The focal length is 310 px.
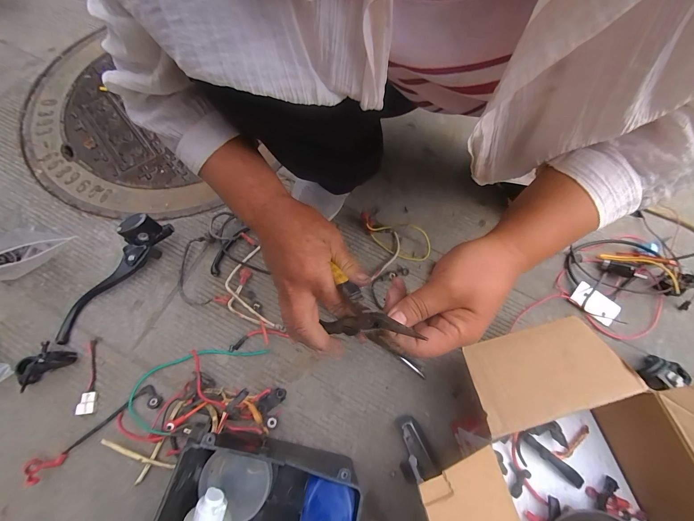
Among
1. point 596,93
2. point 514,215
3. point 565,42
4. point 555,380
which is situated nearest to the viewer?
point 565,42

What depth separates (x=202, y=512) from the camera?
1.034ft

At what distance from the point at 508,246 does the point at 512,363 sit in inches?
8.69

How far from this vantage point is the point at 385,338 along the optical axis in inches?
9.00

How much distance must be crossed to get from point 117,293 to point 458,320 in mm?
542

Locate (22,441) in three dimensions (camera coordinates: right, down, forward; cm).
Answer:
(-45.3, 25.3, 42.7)

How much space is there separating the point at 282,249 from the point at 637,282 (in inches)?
24.55

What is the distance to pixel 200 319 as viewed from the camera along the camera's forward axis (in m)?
0.498

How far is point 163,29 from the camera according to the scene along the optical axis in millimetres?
169

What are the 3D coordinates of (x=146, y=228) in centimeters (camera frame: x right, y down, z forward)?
(-31.6, -5.0, 48.3)

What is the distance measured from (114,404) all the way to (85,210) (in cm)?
35.4

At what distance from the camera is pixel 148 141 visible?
0.629m

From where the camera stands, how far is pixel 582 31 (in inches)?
5.09

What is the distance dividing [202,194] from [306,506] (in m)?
0.516

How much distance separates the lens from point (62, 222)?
1.824 ft

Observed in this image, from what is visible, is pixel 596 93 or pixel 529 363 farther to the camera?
pixel 529 363

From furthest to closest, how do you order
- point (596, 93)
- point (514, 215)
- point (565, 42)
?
point (514, 215) → point (596, 93) → point (565, 42)

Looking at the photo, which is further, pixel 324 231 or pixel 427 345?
pixel 324 231

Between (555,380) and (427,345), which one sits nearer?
(427,345)

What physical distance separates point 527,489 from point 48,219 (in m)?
0.888

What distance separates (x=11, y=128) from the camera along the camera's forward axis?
64.0 cm

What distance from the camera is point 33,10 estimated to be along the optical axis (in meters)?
0.797

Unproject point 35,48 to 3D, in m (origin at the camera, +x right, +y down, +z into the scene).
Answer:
(-0.743, -0.507, 0.731)
